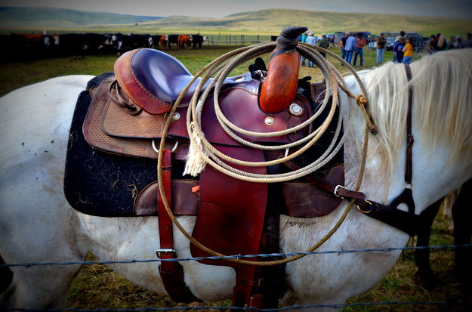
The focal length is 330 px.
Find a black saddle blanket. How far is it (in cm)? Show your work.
Position in the image: (102, 171)
Edge pixels: (79, 95), (121, 216)
Apparent size = √((121 - 79)² + (216 - 95)²) = 128 px
Physical size ≈ 35.4 cm
Distance from the camera = focal length × physical size / apparent size = 330 × 35.4 / 128 = 91.3 cm
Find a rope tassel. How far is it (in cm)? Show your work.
Position in the image: (195, 155)
Edge pixels: (194, 122), (194, 176)
Apparent size = 176 - 122 = 54 px
Physical size ≈ 14.0 cm
Distance from the camera = focal length × physical size / apparent size = 330 × 14.0 / 54 = 85.6 cm
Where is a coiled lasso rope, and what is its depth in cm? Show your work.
Position in the image: (311, 139)
Edge pixels: (158, 175), (364, 89)
Apparent size = √((364 - 158)² + (175 - 89)²) = 223 px
Physical size ≈ 59.3 cm
Distance from the camera = focal length × physical size / apparent size = 330 × 59.3 / 223 = 87.8 cm
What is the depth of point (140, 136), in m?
0.917
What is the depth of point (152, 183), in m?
0.906
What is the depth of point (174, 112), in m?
0.914
